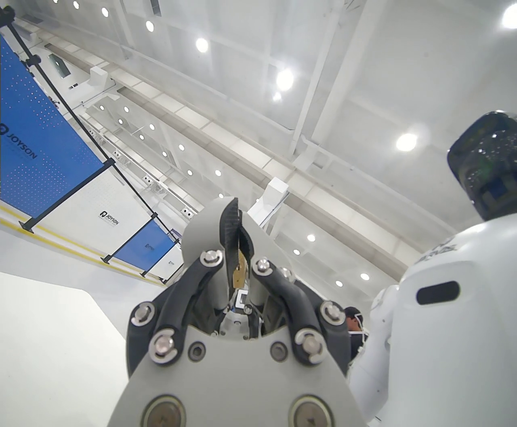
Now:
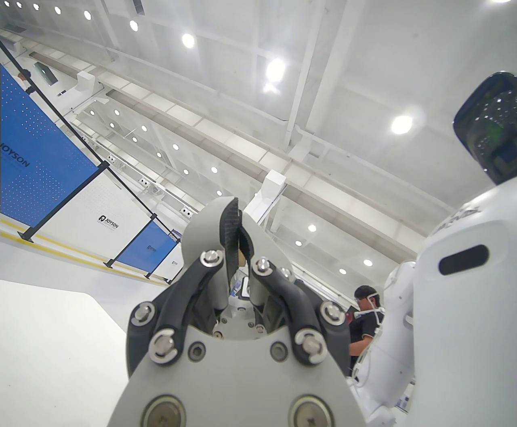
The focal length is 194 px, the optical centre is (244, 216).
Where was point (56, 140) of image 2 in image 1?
[65, 135]
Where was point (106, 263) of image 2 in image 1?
[103, 259]
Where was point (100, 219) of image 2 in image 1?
[101, 214]
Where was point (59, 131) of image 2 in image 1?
[67, 124]
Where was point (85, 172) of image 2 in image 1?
[89, 166]
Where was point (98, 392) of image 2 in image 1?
[90, 387]
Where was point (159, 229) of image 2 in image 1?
[158, 228]
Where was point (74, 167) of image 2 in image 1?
[78, 160]
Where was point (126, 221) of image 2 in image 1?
[127, 218]
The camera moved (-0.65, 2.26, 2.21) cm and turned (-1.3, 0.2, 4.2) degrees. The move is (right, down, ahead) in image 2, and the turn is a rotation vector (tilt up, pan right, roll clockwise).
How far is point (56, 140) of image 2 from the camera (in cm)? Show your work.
In image 1: (65, 135)
Lens distortion: too large to triangulate
Estimated depth ≈ 168.8 cm
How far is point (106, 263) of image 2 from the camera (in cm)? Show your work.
In image 1: (103, 259)
Lens distortion: too large to triangulate
Estimated depth ≈ 309.4 cm
